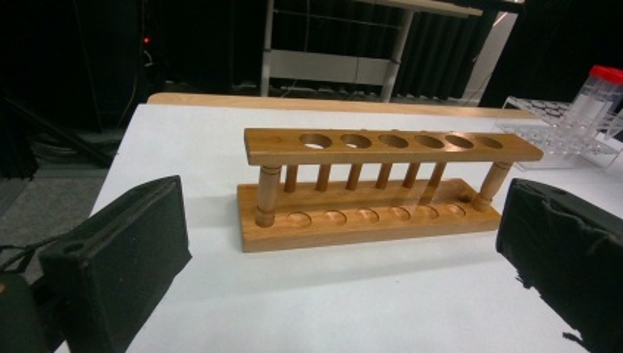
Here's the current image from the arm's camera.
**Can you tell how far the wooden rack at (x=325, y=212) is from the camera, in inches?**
around 10 in

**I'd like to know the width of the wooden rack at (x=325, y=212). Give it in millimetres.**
around 90 mm

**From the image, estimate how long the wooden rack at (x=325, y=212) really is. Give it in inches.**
around 9 in

